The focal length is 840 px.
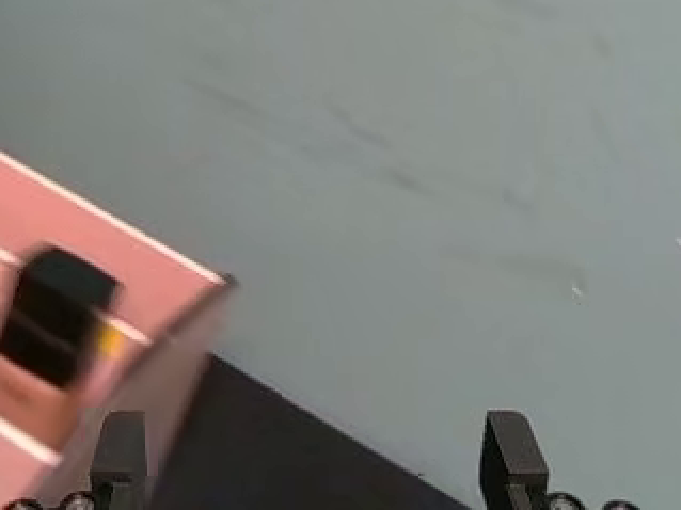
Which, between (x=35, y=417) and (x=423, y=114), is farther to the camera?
(x=423, y=114)

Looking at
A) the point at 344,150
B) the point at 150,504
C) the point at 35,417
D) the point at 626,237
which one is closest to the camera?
the point at 35,417

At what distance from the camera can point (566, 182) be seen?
0.482 metres

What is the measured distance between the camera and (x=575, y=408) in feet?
1.716

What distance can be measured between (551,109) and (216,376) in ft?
0.876

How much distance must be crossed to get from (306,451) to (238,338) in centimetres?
10.0

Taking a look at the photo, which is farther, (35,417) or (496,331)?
(496,331)

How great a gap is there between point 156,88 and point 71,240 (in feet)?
0.585

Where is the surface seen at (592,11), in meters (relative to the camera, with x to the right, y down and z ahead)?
(0.134, -0.130, 0.448)

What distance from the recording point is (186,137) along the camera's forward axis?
1.795 feet

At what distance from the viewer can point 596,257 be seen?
1.608 ft

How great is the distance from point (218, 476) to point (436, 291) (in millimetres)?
169

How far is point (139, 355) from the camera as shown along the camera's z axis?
31.4 cm

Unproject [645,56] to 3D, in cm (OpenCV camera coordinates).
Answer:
(16.1, -10.6, 44.7)

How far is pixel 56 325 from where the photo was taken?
12.27 inches

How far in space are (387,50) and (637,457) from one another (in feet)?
0.923

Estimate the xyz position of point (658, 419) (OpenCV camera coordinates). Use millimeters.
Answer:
(182, 93, 510)

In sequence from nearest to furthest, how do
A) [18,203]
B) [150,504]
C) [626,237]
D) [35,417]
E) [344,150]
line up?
[35,417] < [18,203] < [150,504] < [626,237] < [344,150]

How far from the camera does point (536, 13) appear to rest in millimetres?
457

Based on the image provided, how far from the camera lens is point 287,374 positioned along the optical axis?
0.578 metres

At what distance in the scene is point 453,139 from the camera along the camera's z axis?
493mm

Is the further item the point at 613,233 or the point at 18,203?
the point at 613,233

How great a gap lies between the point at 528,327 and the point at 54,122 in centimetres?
34.7
